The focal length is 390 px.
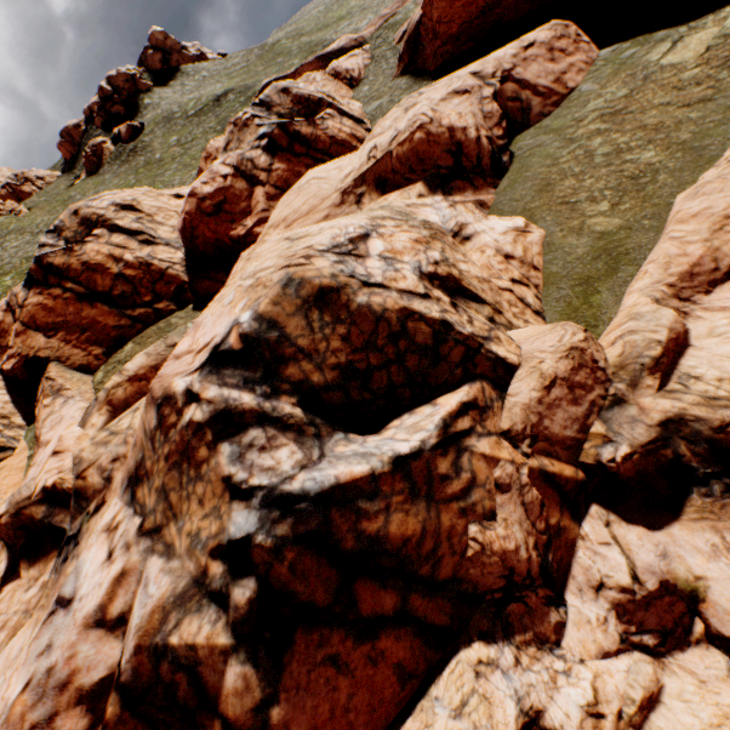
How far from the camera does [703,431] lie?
7376mm

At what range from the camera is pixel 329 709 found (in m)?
6.40

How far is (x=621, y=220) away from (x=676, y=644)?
1226cm

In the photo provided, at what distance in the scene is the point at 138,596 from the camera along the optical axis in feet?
23.6

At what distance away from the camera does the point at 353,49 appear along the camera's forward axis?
40.2 m

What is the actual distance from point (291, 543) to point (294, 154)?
24.8 m

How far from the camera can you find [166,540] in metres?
7.54

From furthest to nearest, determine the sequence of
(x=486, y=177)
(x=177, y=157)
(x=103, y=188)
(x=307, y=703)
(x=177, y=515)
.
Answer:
(x=103, y=188) → (x=177, y=157) → (x=486, y=177) → (x=177, y=515) → (x=307, y=703)

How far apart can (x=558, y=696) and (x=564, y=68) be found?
84.1 feet

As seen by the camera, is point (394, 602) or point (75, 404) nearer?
point (394, 602)

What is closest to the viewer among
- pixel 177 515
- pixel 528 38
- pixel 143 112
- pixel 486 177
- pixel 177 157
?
pixel 177 515

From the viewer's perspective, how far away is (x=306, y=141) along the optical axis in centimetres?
2490

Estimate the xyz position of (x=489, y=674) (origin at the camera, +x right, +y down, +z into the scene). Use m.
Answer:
(2.10, 5.23, 6.64)

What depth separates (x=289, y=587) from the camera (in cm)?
639

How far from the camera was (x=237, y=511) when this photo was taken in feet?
22.4

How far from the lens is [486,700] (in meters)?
6.41

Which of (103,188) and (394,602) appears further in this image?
(103,188)

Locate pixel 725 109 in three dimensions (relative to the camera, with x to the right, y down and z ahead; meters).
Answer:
(13.25, -9.38, 13.97)

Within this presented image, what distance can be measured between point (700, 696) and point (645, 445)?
3993mm

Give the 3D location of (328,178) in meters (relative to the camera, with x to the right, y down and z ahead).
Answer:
(-2.00, -10.15, 20.94)

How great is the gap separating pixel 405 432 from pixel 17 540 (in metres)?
17.4

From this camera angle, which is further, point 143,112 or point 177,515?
point 143,112

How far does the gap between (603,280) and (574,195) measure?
4.65 metres
